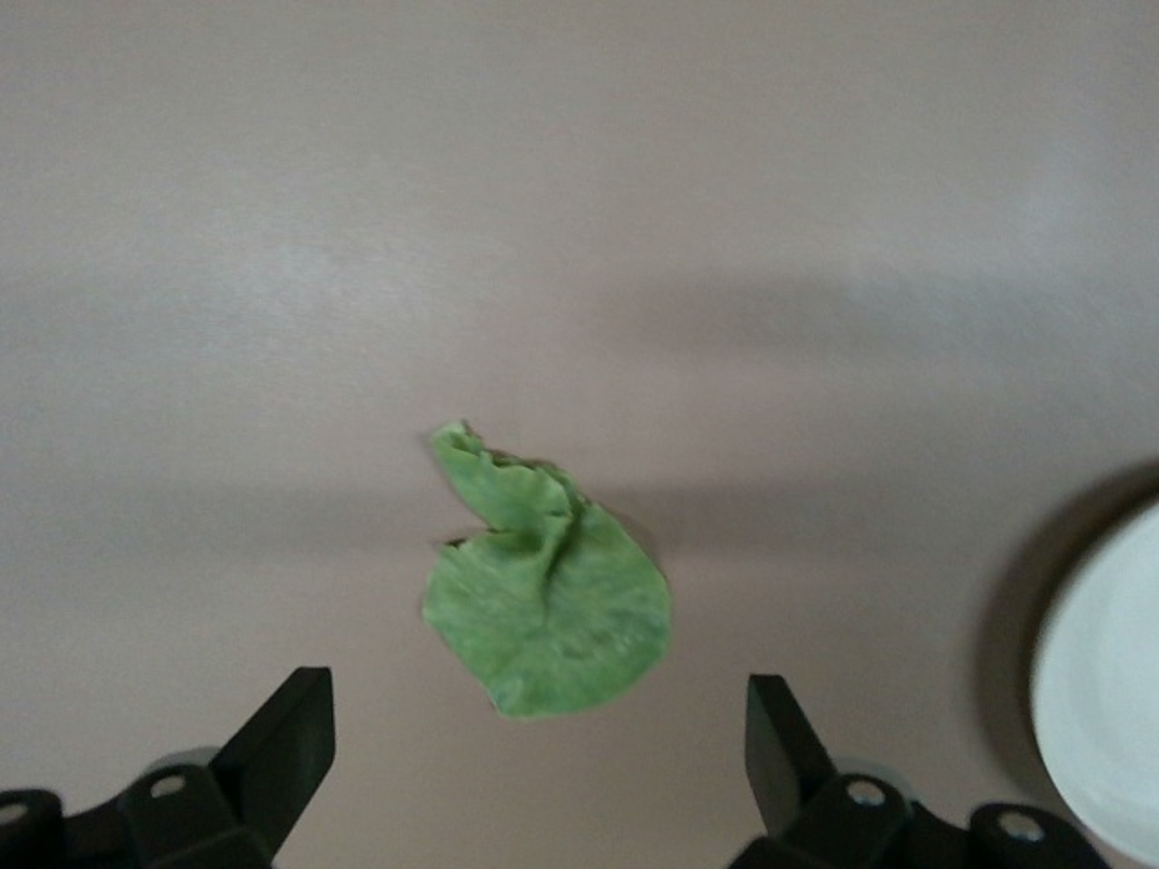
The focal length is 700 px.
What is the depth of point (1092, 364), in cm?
30.3
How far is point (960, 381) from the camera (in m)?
0.304
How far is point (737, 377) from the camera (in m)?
0.304
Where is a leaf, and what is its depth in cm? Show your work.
Location: (553, 607)
Edge pixels: (447, 476), (620, 693)
Span in pixels = √((620 − 447)² + (693 − 476)²) = 278 px
Actual span ≈ 13.0 cm
Depth = focal length × actual span ÷ span in pixels = 700 × 13.0 ÷ 278 = 32.7 cm
